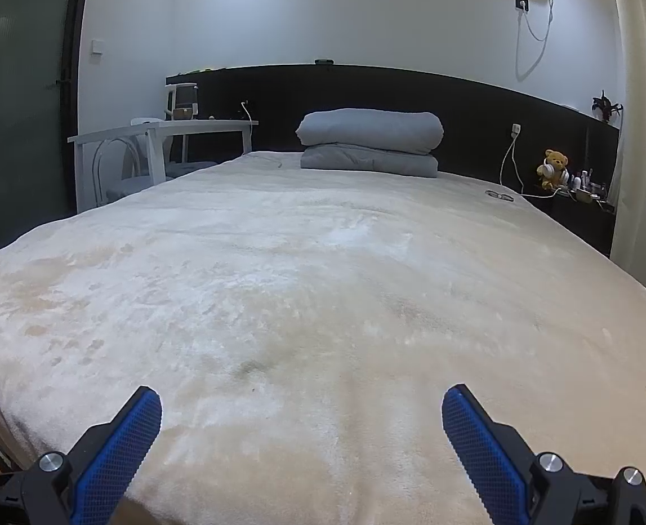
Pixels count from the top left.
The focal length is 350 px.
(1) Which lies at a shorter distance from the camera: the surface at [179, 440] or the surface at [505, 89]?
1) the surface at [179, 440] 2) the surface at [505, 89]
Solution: 1) the surface at [179, 440]
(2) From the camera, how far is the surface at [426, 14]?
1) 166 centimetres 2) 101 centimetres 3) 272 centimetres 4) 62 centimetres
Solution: 1) 166 centimetres
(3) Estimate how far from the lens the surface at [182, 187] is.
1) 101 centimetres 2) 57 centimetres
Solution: 1) 101 centimetres
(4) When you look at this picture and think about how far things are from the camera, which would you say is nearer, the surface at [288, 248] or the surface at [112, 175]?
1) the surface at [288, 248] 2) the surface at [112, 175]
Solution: 1) the surface at [288, 248]
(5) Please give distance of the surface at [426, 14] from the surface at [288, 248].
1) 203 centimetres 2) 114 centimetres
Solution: 1) 203 centimetres
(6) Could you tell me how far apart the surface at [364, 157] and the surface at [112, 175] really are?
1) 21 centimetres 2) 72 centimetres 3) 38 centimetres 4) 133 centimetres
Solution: 4) 133 centimetres
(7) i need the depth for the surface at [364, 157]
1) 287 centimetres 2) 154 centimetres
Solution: 2) 154 centimetres
